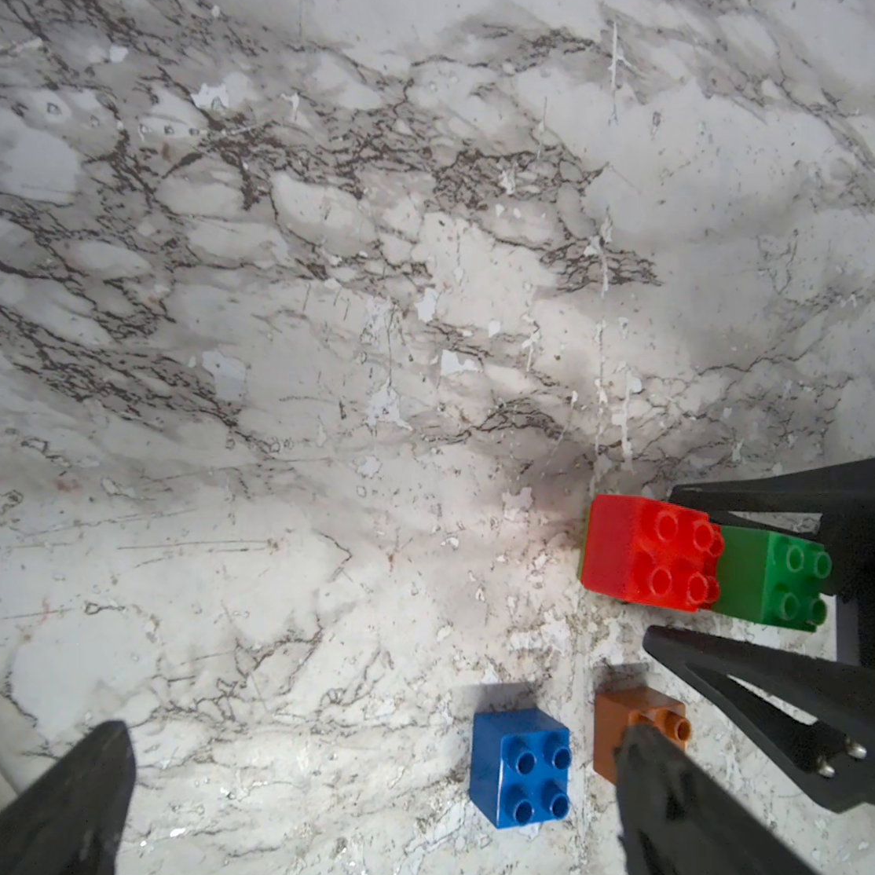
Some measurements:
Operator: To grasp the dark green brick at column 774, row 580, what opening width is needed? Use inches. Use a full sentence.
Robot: The breadth of the dark green brick at column 774, row 580 is about 1.5 inches.
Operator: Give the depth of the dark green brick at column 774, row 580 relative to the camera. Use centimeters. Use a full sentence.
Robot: The depth of the dark green brick at column 774, row 580 is 18.4 centimeters.
